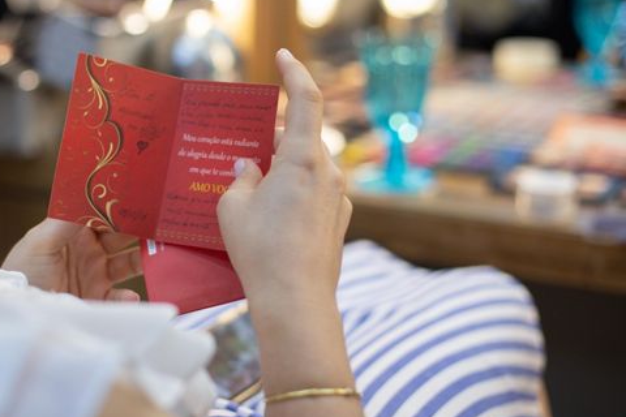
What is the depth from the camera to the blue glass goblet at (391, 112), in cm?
154.8
